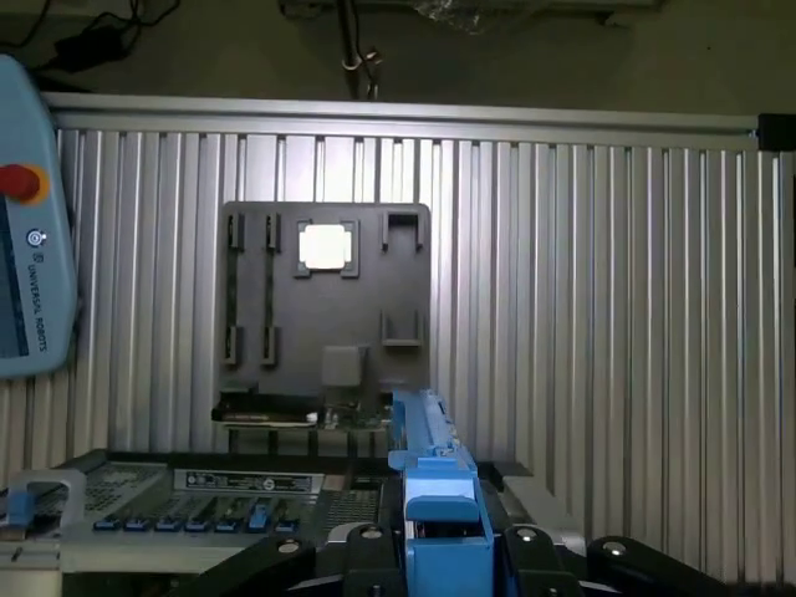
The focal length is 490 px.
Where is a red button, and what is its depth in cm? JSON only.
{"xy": [19, 183], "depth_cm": 42.5}
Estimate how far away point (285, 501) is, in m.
0.417
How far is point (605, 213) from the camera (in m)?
0.498
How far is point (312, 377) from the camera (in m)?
0.472
